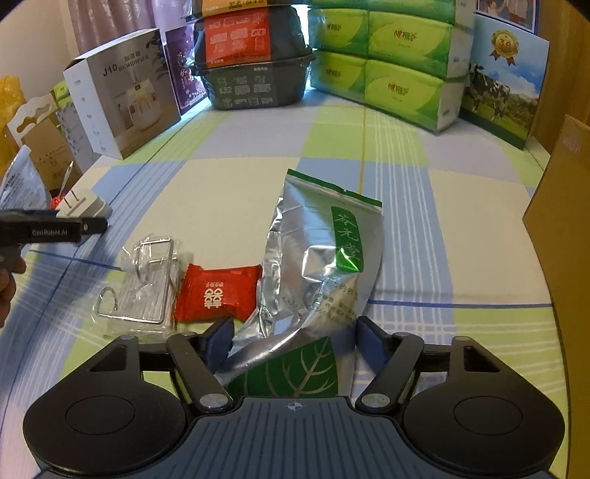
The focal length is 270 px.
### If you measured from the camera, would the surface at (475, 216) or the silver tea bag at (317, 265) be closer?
the silver tea bag at (317, 265)

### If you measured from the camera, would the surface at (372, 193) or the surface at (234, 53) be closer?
the surface at (372, 193)

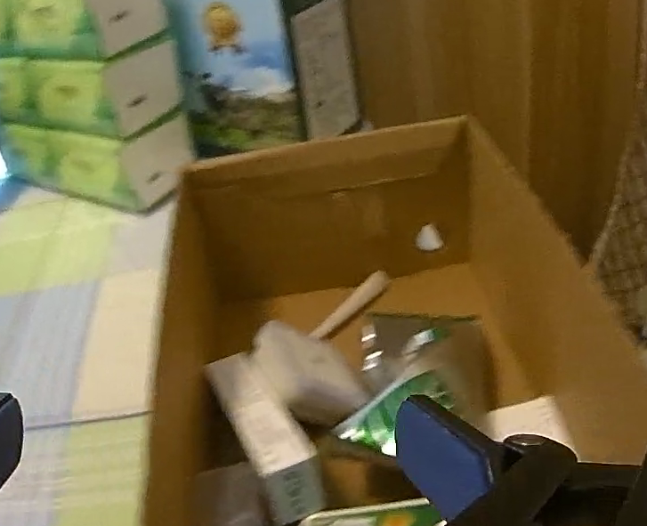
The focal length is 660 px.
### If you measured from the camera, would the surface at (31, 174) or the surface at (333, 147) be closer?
the surface at (333, 147)

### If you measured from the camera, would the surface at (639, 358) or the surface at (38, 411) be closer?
the surface at (639, 358)

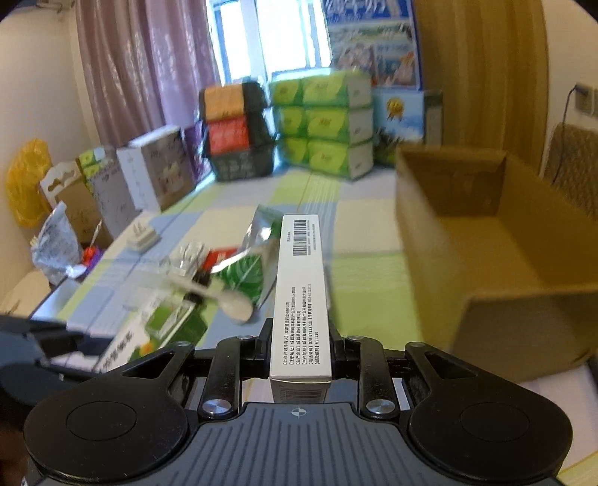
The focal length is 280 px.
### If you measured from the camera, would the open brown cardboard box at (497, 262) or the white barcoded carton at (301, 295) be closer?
the white barcoded carton

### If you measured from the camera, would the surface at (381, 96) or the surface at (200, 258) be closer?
the surface at (200, 258)

